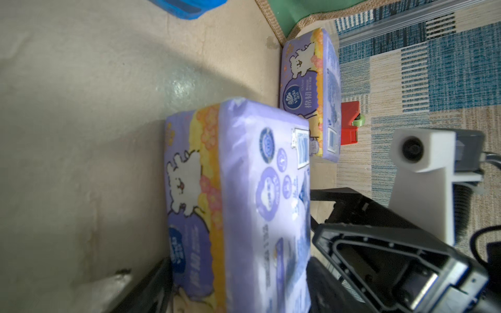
Question: What is the fingertip distance to the cartoon-print pack at x=310, y=84? (in cm)
Answer: 16.0 cm

